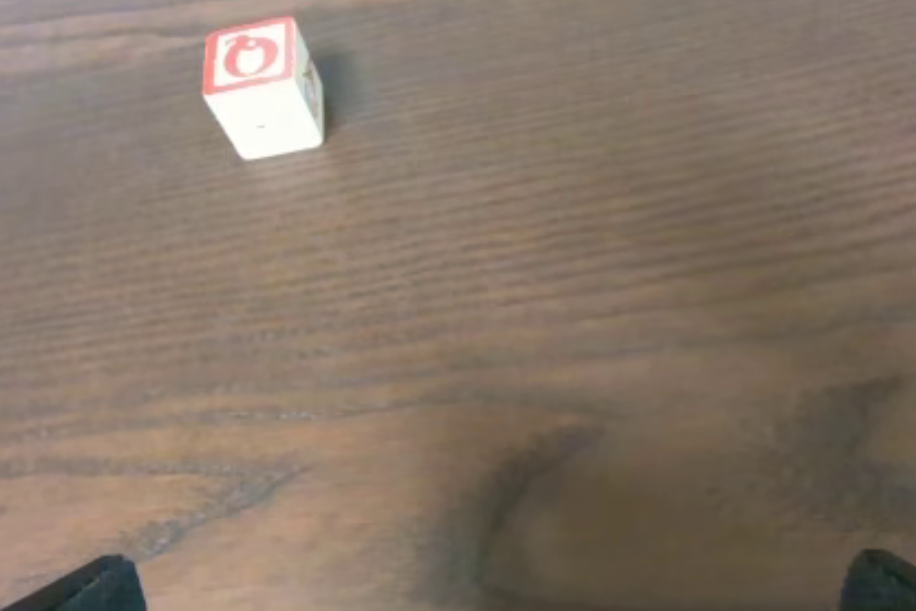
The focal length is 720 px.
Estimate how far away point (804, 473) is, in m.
0.177
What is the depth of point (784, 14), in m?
0.246
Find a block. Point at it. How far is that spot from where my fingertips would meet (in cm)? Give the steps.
Where the fingertips would meet: at (479, 610), depth ≈ 9.5 cm
Block: at (263, 98), depth ≈ 22.6 cm
Ahead = object depth − fingertip depth = 22.6 − 9.5 = 13.1 cm
Right of the fingertips ≈ -6.8 cm
Down from the fingertips ≈ -11.4 cm
Distance = √(ahead² + right² + down²) = √(13.1² + (-6.8)² + (-11.4)²) = 18.6 cm
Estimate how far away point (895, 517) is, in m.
0.170
